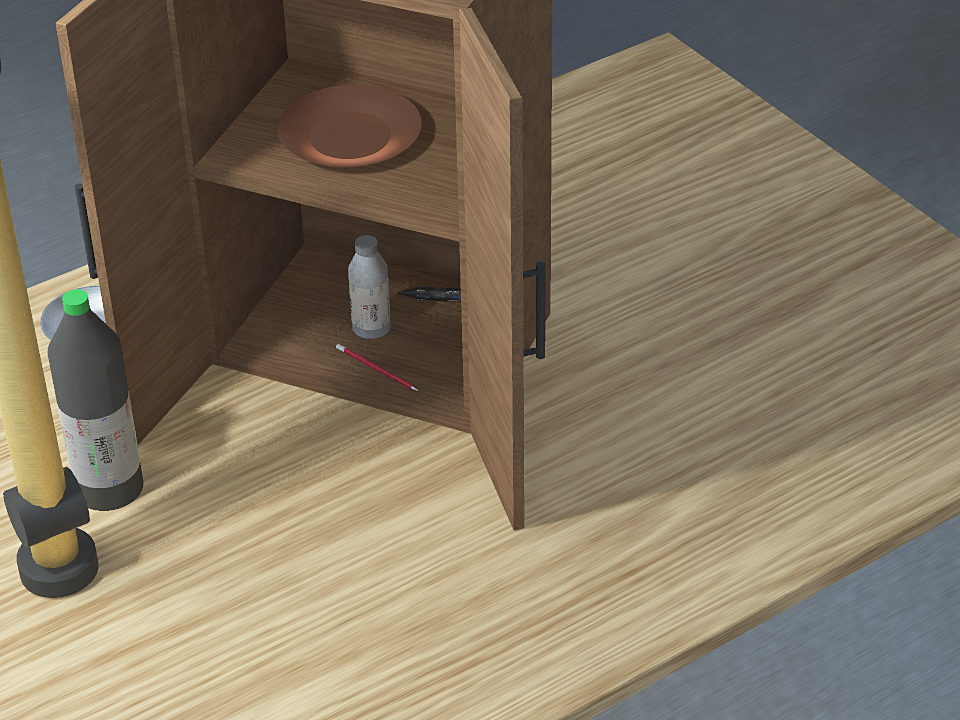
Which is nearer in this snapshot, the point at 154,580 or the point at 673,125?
the point at 154,580

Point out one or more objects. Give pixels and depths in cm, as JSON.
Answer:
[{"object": "bottle", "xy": [94, 406], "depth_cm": 263.3}, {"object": "plate", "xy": [349, 125], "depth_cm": 279.7}]

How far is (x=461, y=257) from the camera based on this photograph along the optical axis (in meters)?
2.656

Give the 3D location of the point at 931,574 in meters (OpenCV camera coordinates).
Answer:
(0.763, 0.363, 3.691)

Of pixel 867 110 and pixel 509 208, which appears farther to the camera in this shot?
pixel 867 110

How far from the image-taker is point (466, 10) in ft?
7.941

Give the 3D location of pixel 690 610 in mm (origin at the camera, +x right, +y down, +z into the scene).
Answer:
(251, 299, 2603)

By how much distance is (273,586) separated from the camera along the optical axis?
2644mm

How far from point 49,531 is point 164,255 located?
39.5 centimetres

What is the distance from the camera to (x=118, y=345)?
2625 millimetres

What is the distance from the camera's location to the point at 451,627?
2589 mm

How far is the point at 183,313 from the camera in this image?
2.841 meters

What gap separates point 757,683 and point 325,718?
1.208m

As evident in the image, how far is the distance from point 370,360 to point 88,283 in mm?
452

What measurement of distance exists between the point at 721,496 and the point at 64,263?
2019 mm

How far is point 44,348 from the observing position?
2.989 m

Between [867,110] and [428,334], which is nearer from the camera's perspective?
[428,334]

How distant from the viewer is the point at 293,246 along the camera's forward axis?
10.156 feet
